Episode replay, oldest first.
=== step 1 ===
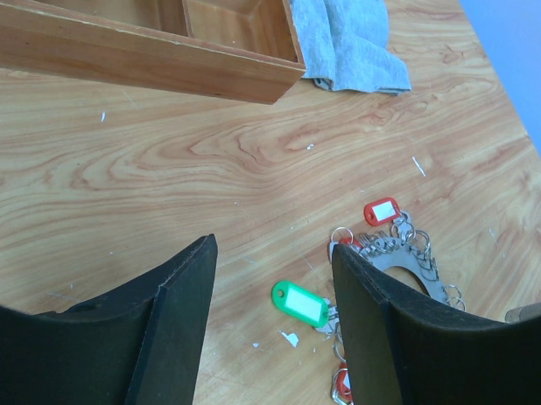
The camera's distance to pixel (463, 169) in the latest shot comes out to 44 cm.
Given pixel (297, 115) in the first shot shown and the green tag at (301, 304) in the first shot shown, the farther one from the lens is pixel (297, 115) in the first shot shown.
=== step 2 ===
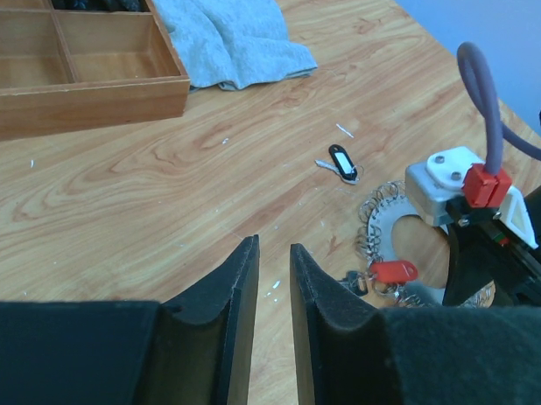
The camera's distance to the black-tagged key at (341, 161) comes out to 39 cm.
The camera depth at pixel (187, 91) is 31 cm.
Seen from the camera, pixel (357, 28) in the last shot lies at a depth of 55 cm.
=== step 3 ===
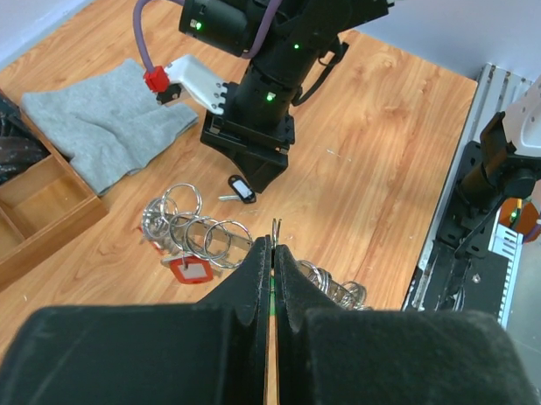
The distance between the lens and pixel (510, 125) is 38 cm.
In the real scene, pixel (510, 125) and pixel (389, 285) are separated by 24 cm, point to point.
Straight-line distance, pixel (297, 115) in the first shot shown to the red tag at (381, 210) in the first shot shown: 12 cm.
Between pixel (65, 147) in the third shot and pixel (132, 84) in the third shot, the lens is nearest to pixel (65, 147) in the third shot.
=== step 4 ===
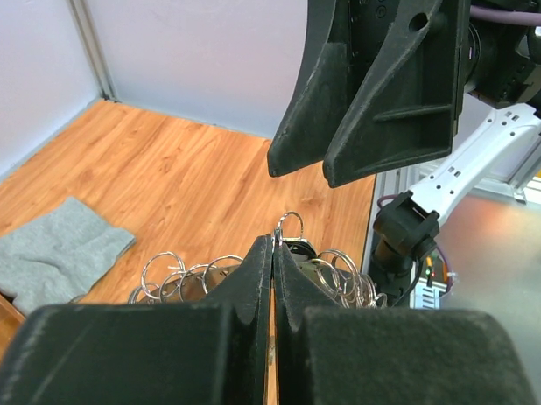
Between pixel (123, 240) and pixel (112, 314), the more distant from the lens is pixel (123, 240).
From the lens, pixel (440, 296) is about 55 cm away.
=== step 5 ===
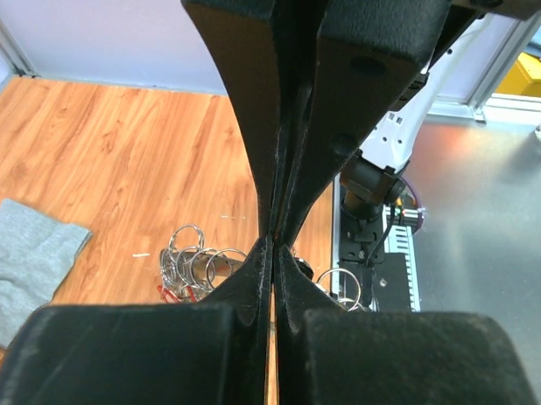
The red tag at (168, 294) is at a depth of 50 cm.
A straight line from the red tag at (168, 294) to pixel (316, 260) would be 23 cm long.
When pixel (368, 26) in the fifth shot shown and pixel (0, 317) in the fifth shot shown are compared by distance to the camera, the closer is pixel (368, 26) in the fifth shot shown.
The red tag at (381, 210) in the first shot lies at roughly 32 cm from the camera.
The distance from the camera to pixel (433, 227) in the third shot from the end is 49 cm.
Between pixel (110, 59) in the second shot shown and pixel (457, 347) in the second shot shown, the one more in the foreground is pixel (457, 347) in the second shot shown.
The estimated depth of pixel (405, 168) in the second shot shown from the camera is 43 cm.
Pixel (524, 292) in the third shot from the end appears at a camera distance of 46 cm.
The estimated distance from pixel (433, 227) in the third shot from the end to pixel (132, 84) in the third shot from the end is 50 cm.
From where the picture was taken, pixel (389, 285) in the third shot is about 45 cm away.
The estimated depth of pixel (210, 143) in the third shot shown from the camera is 37 cm.
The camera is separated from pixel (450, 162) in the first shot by 43 cm.
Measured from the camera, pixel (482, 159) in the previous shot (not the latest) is 45 cm away.
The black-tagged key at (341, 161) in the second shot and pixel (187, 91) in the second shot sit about 18 cm from each other.
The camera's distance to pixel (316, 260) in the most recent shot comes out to 53 cm.
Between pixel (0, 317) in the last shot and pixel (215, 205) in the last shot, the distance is 33 cm.
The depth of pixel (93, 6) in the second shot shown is 30 cm.
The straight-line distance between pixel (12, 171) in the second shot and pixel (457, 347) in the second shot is 32 cm.
